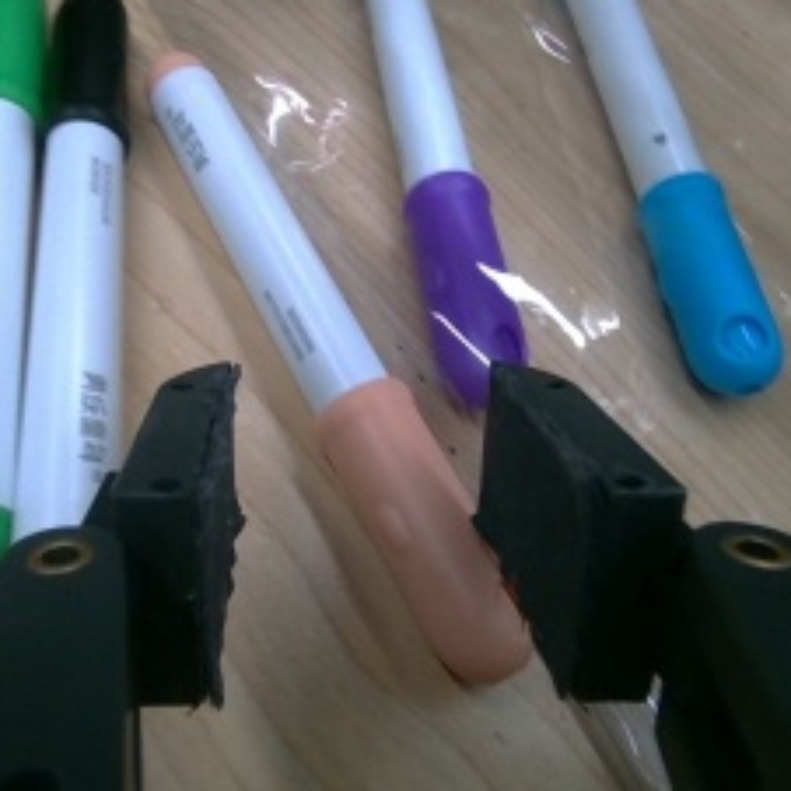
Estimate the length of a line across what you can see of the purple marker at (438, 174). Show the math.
Actual size ≈ 1.4 cm
Endpoints: (404, 183), (472, 166)
Size in the image = √((472 − 404)² + (183 − 166)²) = 70 px
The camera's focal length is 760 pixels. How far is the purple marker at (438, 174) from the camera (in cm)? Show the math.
Distance from the camera = focal length × actual size ÷ size in the image = 760 × 1.4 ÷ 70 = 15.2 cm
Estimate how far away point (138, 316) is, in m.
0.14
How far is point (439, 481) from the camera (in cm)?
11.8
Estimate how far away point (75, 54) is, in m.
0.15
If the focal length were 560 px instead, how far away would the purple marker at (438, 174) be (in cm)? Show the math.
Distance from the camera = focal length × actual size ÷ size in the image = 560 × 1.4 ÷ 70 = 11.2 cm
